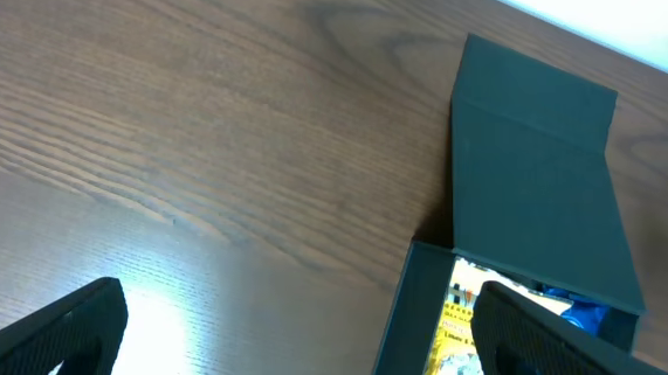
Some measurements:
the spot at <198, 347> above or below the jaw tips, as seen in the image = below
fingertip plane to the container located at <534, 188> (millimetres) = 268
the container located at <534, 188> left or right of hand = right
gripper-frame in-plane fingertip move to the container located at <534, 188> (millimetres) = right: 244 / down: 120
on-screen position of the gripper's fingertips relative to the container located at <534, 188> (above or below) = below
